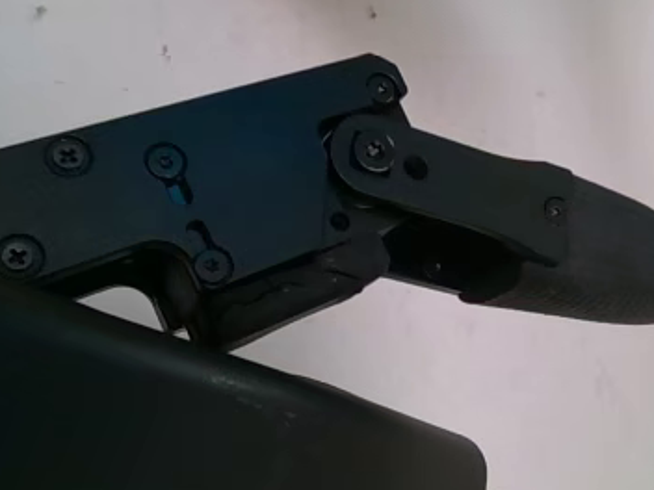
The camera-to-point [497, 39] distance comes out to 13 in.
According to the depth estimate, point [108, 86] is 7 in from the camera.
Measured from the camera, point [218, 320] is 3 in away.
